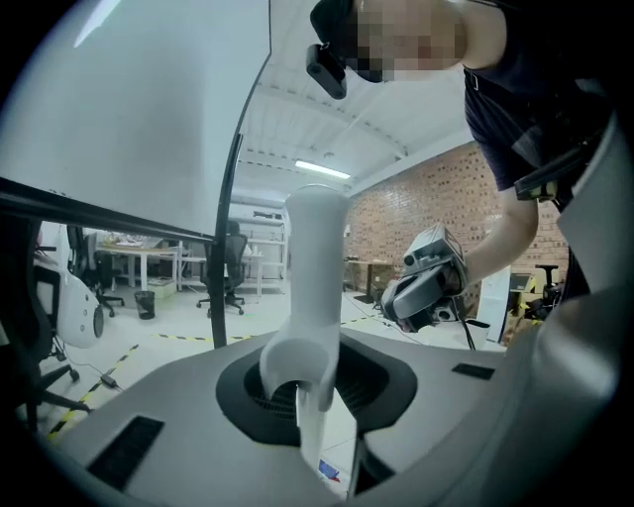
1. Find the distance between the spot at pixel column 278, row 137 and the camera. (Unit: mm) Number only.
2343
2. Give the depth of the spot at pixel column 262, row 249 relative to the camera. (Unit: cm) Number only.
402.6
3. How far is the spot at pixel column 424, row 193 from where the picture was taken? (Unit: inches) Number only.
80.8
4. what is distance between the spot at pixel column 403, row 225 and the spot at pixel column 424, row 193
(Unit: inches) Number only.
25.8
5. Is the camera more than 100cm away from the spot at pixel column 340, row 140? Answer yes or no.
yes
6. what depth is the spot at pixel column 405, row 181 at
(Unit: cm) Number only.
238.0
